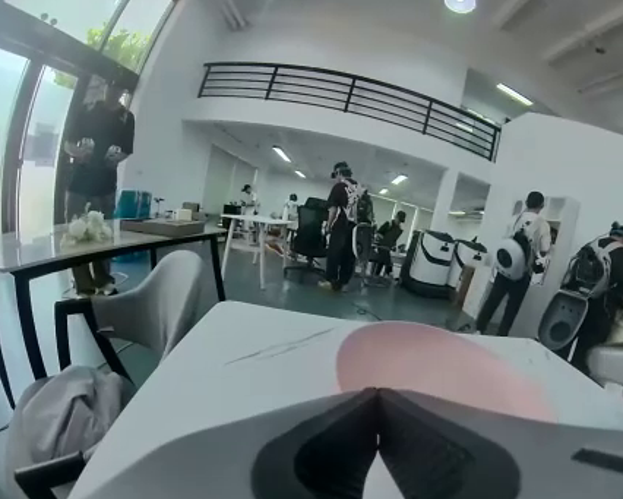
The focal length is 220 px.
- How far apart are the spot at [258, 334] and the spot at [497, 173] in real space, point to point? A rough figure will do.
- 15 feet
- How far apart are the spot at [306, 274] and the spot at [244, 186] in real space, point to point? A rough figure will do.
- 13 feet
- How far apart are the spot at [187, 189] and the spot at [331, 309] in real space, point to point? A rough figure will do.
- 14 feet
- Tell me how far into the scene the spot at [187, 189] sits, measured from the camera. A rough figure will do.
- 16 feet
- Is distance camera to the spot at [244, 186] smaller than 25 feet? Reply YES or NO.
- YES
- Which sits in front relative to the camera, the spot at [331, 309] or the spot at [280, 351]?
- The spot at [280, 351]
